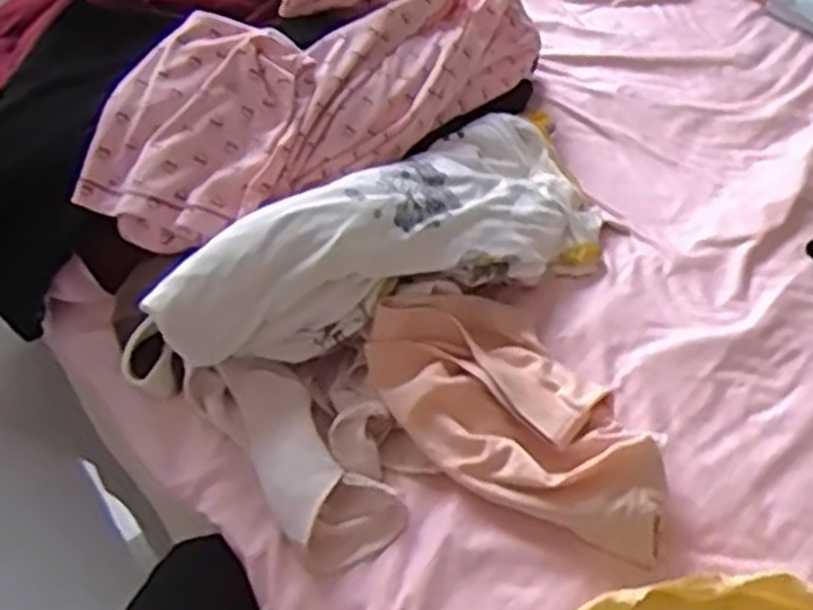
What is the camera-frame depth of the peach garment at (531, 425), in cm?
67.3
